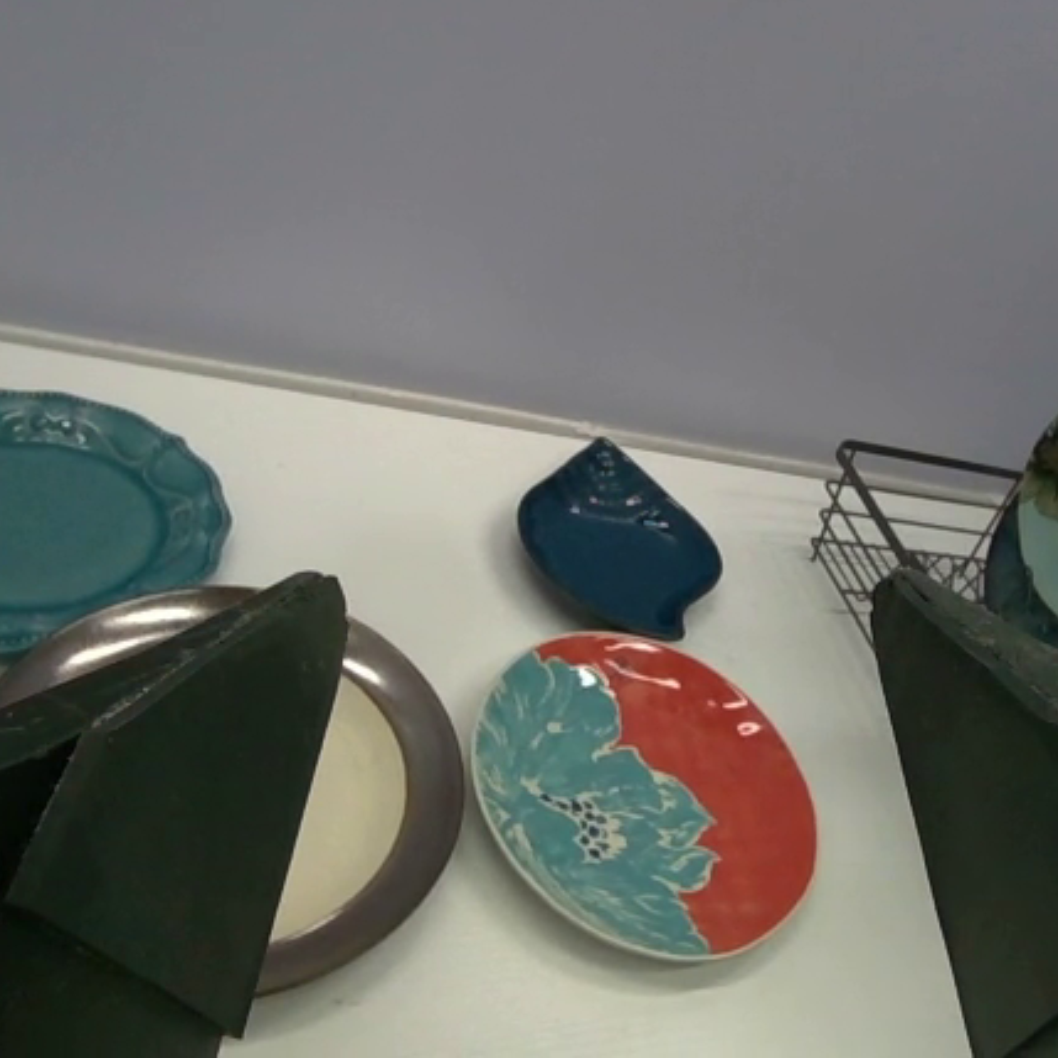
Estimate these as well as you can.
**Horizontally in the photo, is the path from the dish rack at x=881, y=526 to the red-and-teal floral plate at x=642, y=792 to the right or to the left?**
Left

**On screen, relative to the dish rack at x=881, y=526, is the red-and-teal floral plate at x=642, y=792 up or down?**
Down

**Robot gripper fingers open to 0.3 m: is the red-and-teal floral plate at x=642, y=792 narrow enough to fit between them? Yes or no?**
Yes

